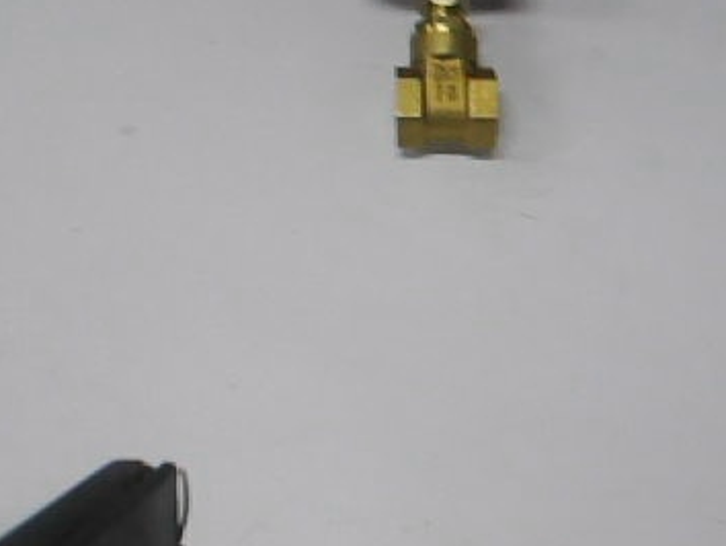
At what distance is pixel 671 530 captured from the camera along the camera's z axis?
29.9 centimetres

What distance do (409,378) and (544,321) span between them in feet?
0.159

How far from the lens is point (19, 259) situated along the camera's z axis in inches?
13.46

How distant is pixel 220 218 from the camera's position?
345 mm

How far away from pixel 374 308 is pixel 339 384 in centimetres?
2.8

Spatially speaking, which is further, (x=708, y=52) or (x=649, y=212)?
(x=708, y=52)

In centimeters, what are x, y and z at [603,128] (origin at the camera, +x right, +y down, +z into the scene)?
(8.5, -5.2, 35.2)

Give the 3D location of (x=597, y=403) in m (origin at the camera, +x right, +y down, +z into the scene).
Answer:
(0.075, 0.042, 0.315)

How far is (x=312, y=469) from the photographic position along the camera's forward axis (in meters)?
0.312

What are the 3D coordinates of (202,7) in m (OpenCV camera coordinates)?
(-0.058, -0.096, 0.376)

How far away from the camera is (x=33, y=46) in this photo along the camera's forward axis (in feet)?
1.221

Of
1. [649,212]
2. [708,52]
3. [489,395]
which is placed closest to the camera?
[489,395]

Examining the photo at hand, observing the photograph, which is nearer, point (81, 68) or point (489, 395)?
point (489, 395)

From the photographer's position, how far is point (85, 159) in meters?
0.355

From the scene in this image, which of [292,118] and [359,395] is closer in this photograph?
[359,395]

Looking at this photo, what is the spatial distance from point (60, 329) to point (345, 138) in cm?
11.2

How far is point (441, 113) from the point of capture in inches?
13.18

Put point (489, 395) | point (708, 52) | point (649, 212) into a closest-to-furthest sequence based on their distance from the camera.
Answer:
point (489, 395) → point (649, 212) → point (708, 52)

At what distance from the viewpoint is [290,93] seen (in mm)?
362

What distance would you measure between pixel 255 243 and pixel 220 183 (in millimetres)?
25

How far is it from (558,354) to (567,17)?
131mm

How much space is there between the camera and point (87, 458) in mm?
316
